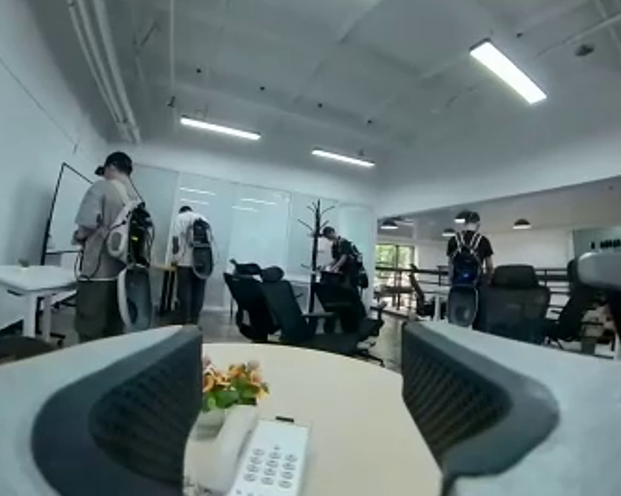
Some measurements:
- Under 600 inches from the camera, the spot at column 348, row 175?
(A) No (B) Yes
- B
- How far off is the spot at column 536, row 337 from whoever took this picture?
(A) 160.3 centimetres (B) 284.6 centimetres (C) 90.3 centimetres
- A
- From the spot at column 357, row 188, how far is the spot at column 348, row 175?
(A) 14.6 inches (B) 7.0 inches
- A
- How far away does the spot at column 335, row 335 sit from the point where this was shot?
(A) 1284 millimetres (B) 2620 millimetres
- B
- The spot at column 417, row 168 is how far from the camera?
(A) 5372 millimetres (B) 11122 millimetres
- A
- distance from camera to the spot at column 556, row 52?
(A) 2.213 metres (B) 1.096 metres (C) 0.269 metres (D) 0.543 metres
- A
